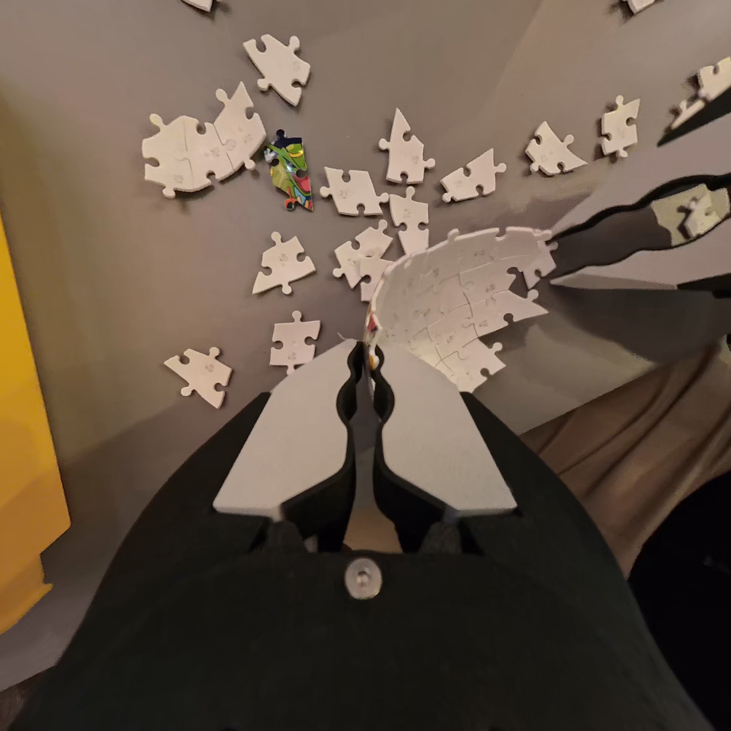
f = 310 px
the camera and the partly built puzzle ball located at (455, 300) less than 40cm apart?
yes

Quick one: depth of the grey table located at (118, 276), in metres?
approx. 0.178m

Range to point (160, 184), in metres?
approx. 0.177m

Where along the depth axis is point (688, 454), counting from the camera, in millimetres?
approx. 259mm

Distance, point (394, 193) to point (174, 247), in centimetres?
approx. 13.8cm

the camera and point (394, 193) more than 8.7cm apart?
yes

